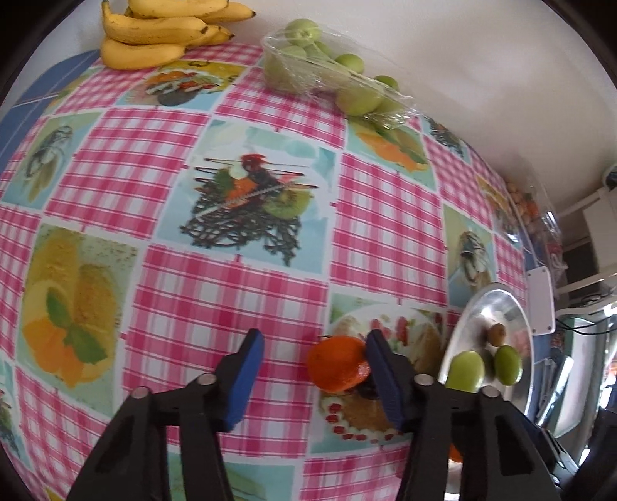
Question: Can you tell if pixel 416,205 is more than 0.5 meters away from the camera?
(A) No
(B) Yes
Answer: A

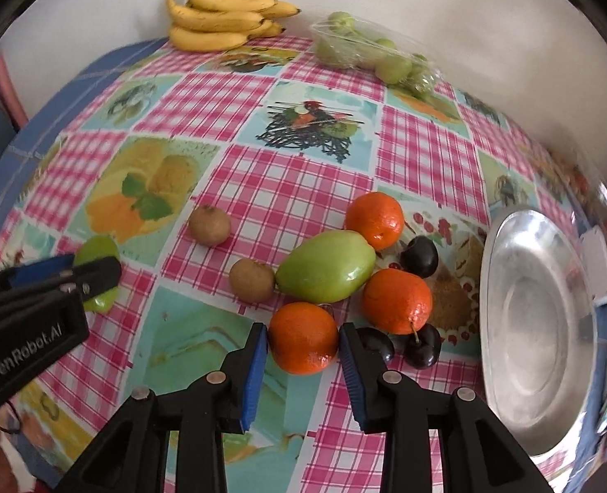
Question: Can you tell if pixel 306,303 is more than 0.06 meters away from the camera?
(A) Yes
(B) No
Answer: A

